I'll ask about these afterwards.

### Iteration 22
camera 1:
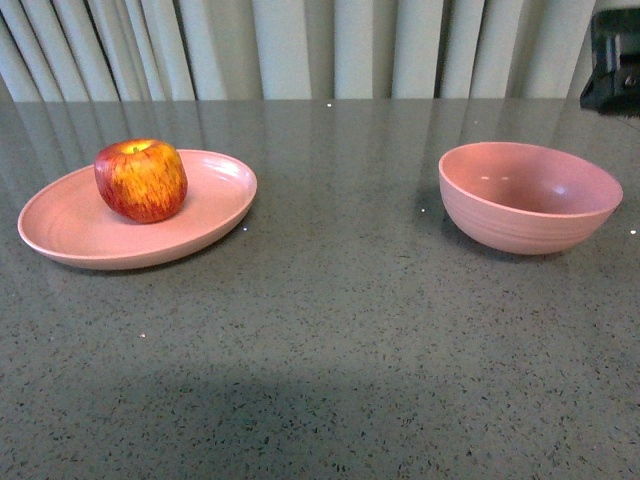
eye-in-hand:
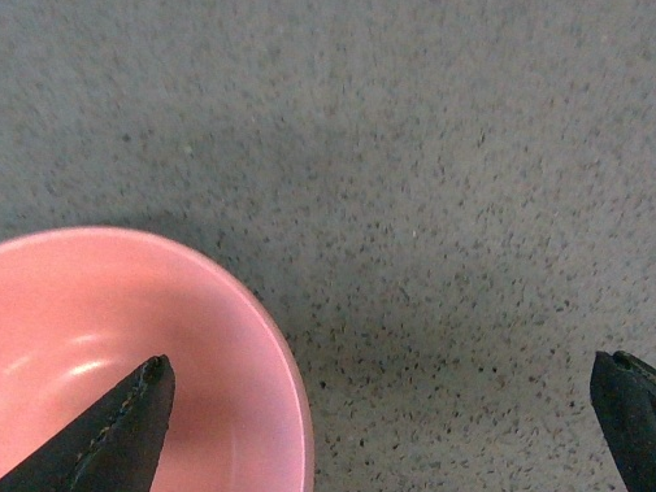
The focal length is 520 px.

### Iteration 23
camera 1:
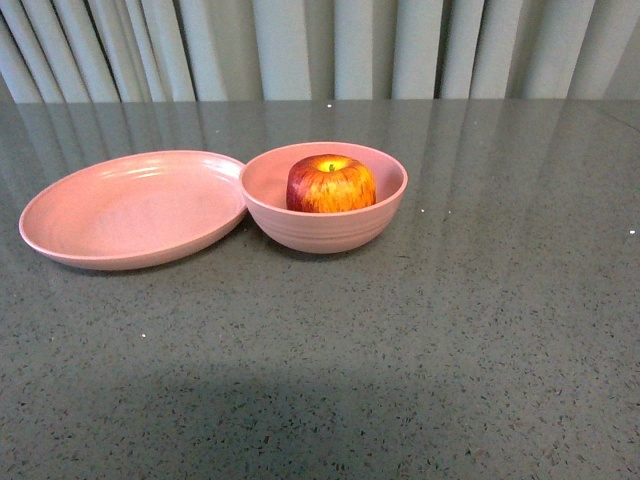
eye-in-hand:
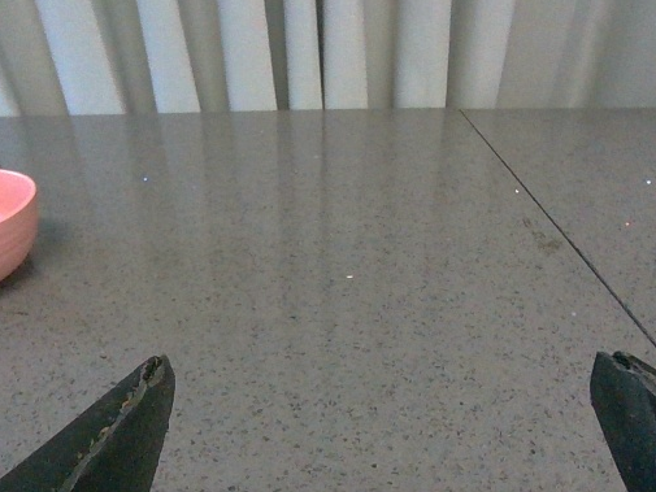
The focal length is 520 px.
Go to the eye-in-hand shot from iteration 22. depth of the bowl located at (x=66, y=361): 18.7 centimetres
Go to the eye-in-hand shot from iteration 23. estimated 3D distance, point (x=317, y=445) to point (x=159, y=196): 31.5 centimetres
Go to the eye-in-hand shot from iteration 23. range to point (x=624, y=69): 72.5 centimetres
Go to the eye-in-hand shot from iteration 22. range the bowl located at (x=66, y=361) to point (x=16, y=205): 8.8 centimetres
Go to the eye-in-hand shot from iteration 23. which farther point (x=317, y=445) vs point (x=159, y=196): point (x=159, y=196)
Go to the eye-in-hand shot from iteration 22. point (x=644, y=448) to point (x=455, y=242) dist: 15.1 centimetres
